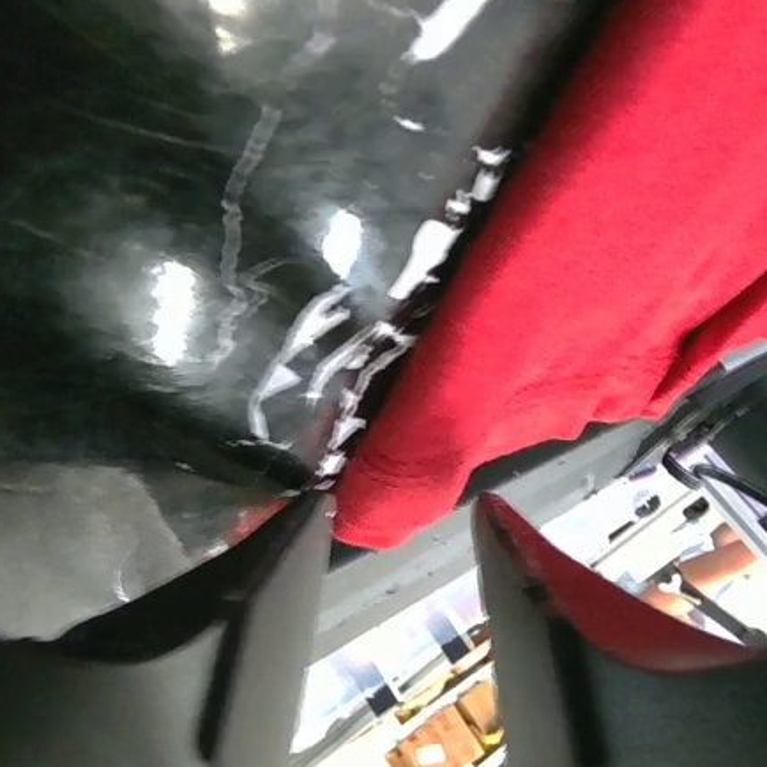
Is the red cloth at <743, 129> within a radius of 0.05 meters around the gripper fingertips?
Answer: No.
